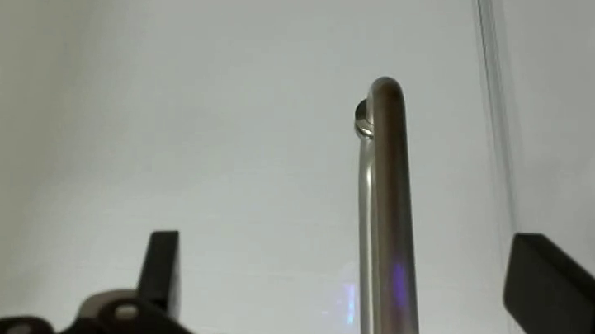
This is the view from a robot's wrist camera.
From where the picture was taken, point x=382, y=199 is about 33.6 cm away.
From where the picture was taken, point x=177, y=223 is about 97.5 cm away.
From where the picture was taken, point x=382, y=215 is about 33.2 cm away.
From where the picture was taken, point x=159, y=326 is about 10.8 cm away.
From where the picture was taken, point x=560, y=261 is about 14.2 cm away.
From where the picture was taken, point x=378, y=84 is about 37.7 cm away.
